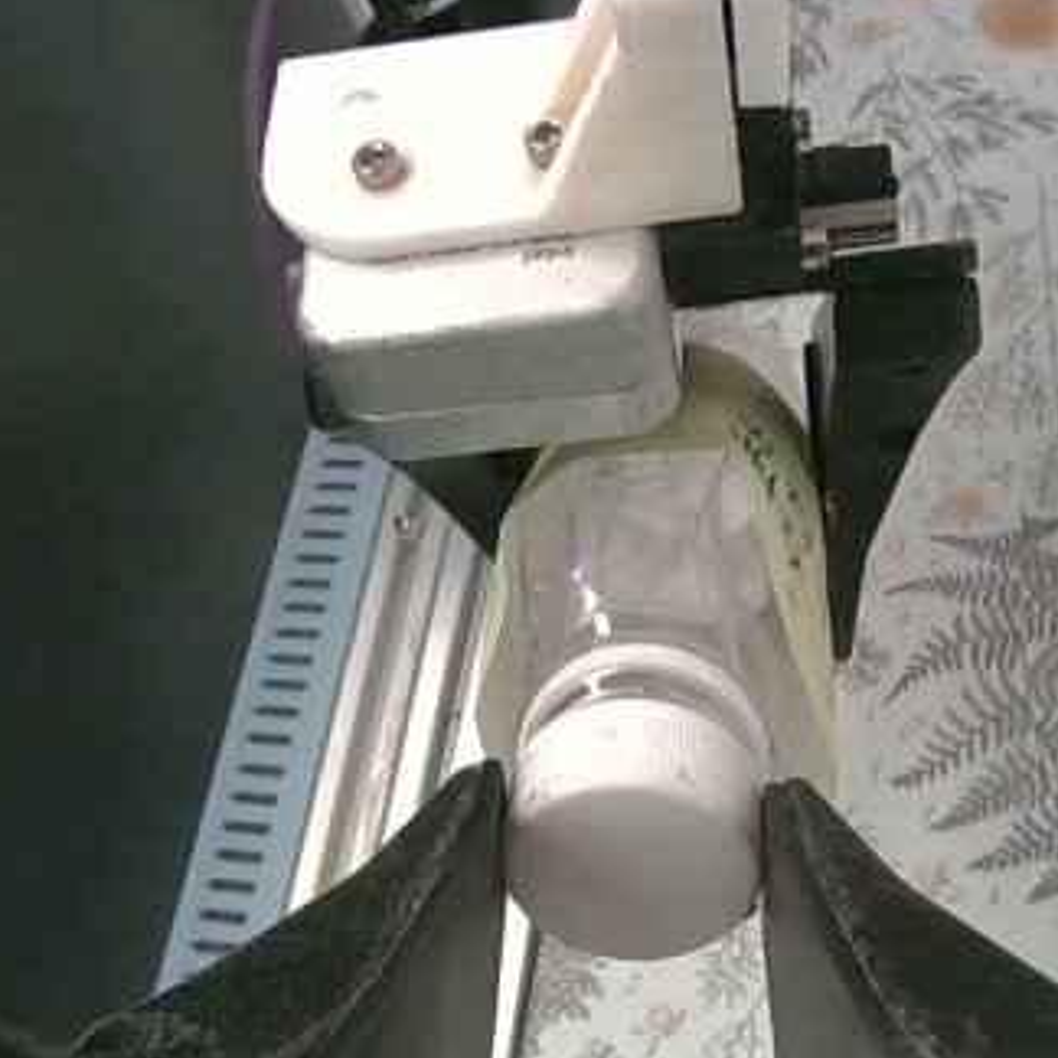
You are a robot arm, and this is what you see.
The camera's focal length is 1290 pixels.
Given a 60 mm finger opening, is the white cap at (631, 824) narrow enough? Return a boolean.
True
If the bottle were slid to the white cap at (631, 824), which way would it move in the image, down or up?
Down
